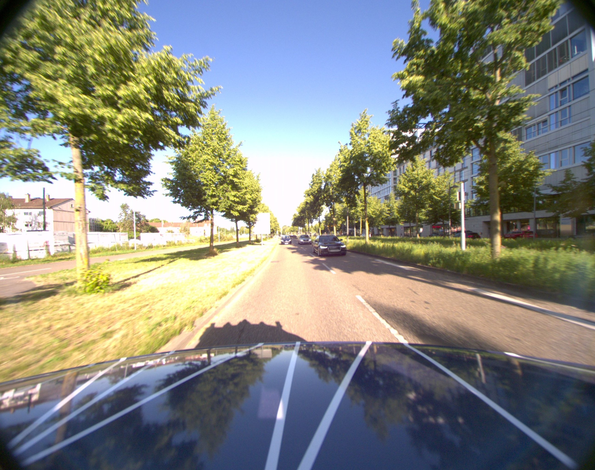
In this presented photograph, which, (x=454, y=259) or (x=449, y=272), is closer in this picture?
(x=449, y=272)

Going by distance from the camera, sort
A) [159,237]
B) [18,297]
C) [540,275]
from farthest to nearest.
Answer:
[159,237] → [18,297] → [540,275]

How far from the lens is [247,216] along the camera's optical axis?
27570 millimetres

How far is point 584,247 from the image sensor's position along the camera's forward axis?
11.3 metres

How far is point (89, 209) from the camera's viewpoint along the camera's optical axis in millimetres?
60292

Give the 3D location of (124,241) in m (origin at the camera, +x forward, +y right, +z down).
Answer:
(23.65, -19.76, 0.44)

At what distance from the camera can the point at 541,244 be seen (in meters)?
12.8

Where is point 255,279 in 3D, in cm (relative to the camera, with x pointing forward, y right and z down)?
(818, -169, 165)

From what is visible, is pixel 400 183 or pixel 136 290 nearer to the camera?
pixel 136 290

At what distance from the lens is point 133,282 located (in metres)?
8.08

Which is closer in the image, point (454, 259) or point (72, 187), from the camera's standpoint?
point (72, 187)

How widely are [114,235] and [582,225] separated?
62.1 m

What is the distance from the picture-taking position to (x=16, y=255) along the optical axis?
12.8 m

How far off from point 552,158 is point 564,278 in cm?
4380

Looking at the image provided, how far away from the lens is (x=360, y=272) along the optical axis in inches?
334

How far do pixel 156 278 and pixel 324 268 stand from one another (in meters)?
7.36

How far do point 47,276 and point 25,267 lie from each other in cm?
513

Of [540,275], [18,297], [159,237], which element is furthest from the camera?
[159,237]

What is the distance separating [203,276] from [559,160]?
161 feet

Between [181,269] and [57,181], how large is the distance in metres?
6.44

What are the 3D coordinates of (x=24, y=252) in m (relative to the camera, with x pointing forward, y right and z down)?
(14.31, -18.75, 1.04)

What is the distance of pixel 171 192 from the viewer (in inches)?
599

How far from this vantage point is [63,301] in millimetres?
5264
